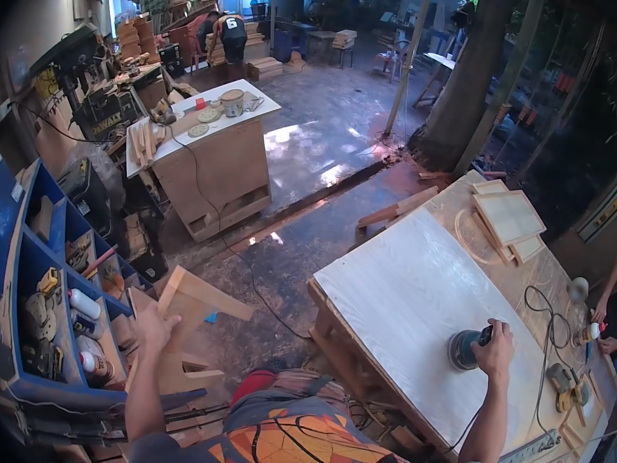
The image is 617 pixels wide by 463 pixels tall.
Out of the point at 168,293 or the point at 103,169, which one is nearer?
the point at 168,293

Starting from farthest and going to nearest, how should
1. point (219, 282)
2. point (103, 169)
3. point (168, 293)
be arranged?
point (219, 282)
point (103, 169)
point (168, 293)

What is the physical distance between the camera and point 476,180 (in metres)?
0.969

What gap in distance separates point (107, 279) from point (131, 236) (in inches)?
16.40

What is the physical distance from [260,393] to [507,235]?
0.962m

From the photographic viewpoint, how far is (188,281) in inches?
20.47

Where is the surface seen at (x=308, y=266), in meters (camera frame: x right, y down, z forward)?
(-0.004, 0.226, 1.612)

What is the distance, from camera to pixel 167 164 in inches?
41.13

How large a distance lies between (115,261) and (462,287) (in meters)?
1.592

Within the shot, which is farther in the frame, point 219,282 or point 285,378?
point 219,282

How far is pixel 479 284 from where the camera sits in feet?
2.148

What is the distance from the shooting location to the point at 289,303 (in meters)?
1.544

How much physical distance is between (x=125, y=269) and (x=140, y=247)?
177mm

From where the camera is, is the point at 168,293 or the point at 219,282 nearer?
the point at 168,293

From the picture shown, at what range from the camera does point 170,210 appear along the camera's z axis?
6.108ft

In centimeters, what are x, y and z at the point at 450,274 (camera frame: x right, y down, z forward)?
(44.1, 13.8, 67.0)

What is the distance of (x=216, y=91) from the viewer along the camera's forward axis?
129.4cm

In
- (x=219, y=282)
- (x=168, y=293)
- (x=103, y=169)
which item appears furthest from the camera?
(x=219, y=282)

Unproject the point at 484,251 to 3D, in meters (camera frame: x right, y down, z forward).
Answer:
(0.637, 0.078, 0.729)

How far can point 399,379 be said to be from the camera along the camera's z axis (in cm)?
51.1

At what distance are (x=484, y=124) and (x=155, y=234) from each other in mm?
2924

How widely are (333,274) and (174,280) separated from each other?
0.413m

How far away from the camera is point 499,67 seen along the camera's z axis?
1.330 metres
